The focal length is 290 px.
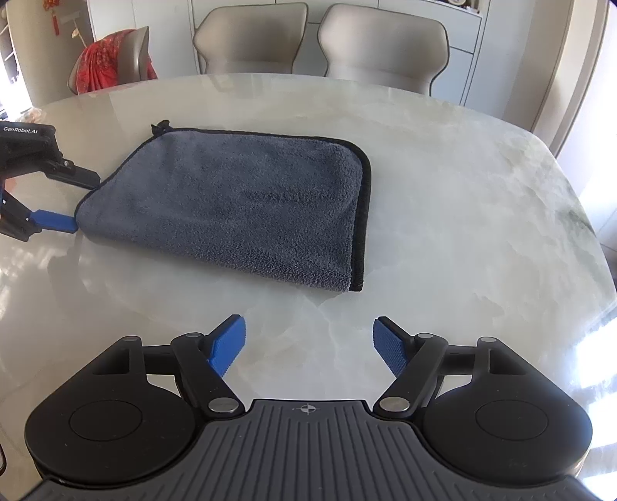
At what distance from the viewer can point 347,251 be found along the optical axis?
8.11 inches

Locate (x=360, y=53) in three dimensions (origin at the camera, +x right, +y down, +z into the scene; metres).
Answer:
(0.178, -0.732, 0.832)

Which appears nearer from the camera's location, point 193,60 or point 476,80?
point 476,80

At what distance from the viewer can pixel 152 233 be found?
216 millimetres

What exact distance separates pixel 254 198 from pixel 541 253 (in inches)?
10.99

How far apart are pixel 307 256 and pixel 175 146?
0.231 meters

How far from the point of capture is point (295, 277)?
0.189 m

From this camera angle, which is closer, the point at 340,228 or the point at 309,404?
the point at 309,404

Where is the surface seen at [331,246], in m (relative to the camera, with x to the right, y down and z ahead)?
(0.015, -0.008, 0.208)

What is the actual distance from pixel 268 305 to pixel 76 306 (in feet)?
0.536

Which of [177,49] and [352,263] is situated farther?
[177,49]

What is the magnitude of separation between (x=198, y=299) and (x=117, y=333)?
0.222 ft

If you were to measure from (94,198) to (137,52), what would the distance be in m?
0.913

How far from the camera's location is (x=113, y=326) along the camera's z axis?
0.545ft

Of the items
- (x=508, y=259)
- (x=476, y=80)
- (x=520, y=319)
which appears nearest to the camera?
(x=520, y=319)

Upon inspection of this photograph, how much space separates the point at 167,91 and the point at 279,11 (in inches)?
26.38

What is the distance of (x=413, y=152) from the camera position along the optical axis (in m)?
0.306

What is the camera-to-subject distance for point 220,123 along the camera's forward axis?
1.139ft

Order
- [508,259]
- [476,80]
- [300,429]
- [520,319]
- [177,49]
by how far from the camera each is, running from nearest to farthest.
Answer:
[300,429] < [520,319] < [508,259] < [476,80] < [177,49]

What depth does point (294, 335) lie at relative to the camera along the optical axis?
6.73 inches

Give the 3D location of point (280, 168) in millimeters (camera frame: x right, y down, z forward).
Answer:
(-29, -86, 267)

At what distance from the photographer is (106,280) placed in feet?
0.623

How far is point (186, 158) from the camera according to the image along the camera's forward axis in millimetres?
286
